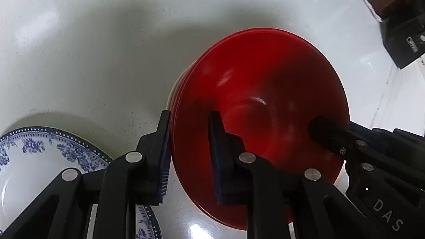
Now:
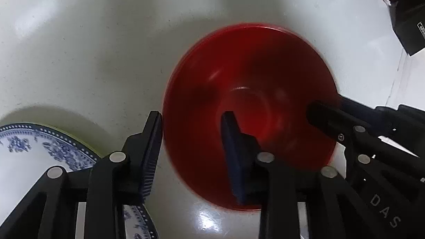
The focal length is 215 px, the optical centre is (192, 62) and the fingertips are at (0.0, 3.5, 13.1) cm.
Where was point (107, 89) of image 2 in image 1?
[115, 99]
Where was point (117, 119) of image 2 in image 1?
[125, 126]
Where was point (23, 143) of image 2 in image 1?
[37, 145]
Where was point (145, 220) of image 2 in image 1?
[149, 215]
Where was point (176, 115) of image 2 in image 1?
[183, 121]
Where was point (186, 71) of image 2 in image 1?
[196, 75]
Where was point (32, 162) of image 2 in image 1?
[46, 163]
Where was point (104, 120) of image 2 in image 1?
[113, 127]
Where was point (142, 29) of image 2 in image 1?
[147, 45]
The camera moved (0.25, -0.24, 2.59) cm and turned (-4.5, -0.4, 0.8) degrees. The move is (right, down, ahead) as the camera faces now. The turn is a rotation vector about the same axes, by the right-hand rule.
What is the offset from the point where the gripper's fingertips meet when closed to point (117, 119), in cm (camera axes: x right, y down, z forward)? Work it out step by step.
In image 1: (125, 126)
Lens distortion: small
With the camera's turn undone = (125, 126) rotated by (4.5, 0.4, -0.8) degrees = (129, 109)
Disparity in x = 129 − 117 = 12 px
Pixels from centre = 129 − 192 = -63 px
Depth = (focal length × move right − pixels from centre × move ahead) / disparity = (215 × 0.25 − (-63) × 2.59) / 12 = (53.75 − (-163.17)) / 12 = 216.92 / 12 = 18.1 cm
Right of the camera ≈ -6.7 cm
Down from the camera ≈ 5.1 cm
Offset = (right, down, depth) − fingertips = (-6.7, 5.1, 18.1) − (0.0, 3.5, 13.1) = (-6.7, 1.6, 5.0) cm
Between the fingers? no
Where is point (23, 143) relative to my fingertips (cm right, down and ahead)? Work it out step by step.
In image 1: (37, 145)
Lens distortion: too large to triangulate
Estimated depth ≈ 13.6 cm
Right of the camera ≈ -14.9 cm
Down from the camera ≈ 7.1 cm
Offset = (right, down, depth) − fingertips = (-14.9, 7.1, 13.6) − (0.0, 3.5, 13.1) = (-14.9, 3.6, 0.5) cm
Between the fingers? no
